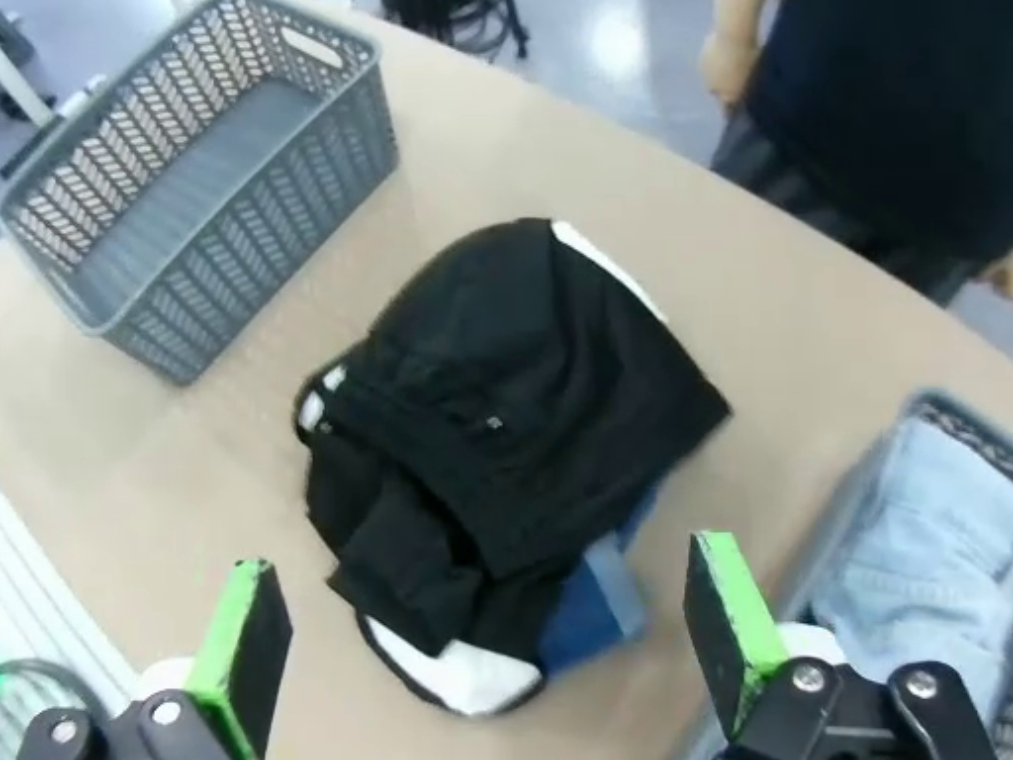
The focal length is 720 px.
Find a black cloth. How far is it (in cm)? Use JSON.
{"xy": [515, 400], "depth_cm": 39.6}
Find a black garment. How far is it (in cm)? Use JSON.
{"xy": [748, 159], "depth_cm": 74.4}
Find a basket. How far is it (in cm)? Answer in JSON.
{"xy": [204, 175], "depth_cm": 61.9}
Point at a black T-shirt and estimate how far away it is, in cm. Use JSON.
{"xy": [960, 36], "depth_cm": 43.4}
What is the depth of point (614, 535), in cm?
43.6
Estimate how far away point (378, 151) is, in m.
0.567
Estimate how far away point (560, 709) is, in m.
0.431
